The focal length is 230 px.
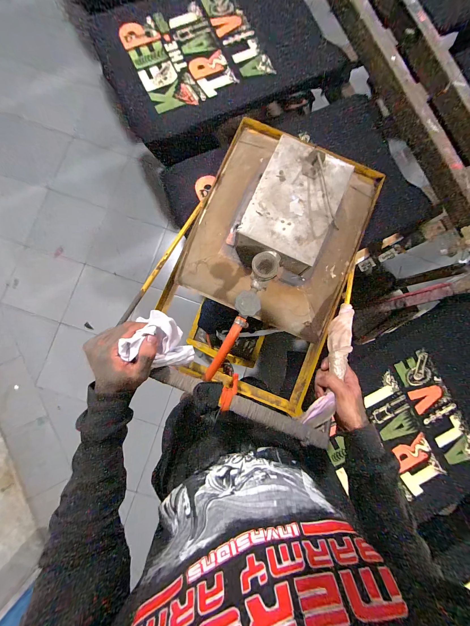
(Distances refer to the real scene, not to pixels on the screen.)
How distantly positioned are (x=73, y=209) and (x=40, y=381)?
106.6 cm

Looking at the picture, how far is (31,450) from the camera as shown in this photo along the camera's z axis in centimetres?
132.0

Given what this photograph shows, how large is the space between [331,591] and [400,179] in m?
0.887

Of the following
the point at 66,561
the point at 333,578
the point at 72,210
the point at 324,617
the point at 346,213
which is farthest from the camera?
the point at 72,210

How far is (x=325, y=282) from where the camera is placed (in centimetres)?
46.9

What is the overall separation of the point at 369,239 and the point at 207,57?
70.7 cm

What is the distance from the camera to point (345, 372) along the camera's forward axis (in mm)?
391

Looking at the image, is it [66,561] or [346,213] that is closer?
[66,561]

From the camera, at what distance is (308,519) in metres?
0.235

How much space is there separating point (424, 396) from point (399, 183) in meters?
0.605

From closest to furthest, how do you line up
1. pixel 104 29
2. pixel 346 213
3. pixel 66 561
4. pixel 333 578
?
pixel 333 578 → pixel 66 561 → pixel 346 213 → pixel 104 29

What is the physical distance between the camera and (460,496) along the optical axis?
0.565 meters

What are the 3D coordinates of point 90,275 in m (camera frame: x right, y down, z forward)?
(-0.914, -0.236, 1.439)

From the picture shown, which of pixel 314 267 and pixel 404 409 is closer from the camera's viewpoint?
pixel 314 267

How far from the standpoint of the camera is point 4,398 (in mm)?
1288

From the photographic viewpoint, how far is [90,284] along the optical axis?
1449mm

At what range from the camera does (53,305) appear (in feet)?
4.549

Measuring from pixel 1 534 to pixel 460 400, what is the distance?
2.032m

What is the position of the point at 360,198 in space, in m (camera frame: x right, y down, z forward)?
(0.264, -0.242, 0.478)

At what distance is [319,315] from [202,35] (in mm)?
775

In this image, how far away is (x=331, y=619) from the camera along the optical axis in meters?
0.155

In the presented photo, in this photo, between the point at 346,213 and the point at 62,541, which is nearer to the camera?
the point at 62,541

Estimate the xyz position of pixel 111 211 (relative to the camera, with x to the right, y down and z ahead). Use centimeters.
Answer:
(-75.6, -62.5, 139.6)
